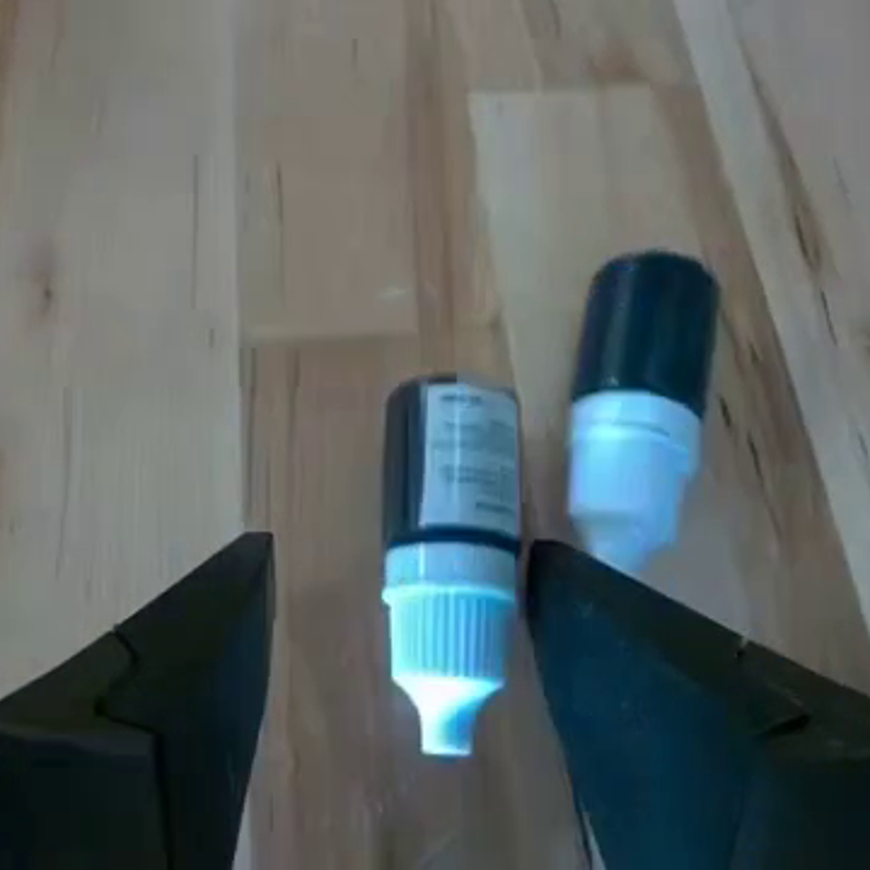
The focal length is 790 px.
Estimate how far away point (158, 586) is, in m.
0.114
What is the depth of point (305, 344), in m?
0.129
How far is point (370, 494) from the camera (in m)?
0.119
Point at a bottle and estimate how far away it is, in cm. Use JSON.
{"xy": [450, 426], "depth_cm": 10.2}
